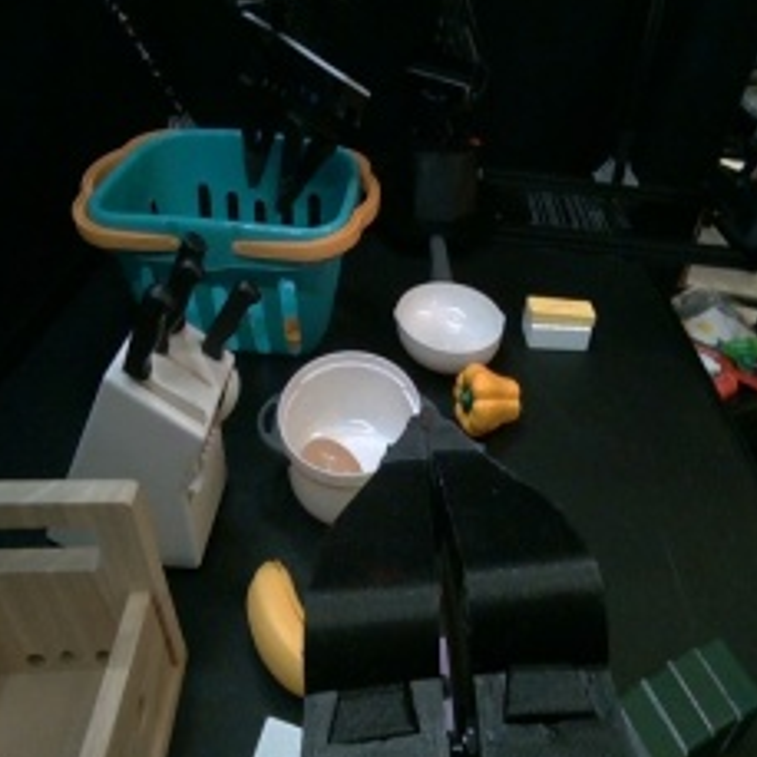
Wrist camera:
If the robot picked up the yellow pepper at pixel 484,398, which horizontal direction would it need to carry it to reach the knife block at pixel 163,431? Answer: Left
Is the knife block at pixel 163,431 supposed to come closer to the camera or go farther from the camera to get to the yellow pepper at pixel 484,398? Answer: Farther
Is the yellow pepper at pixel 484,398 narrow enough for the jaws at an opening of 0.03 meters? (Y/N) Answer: N
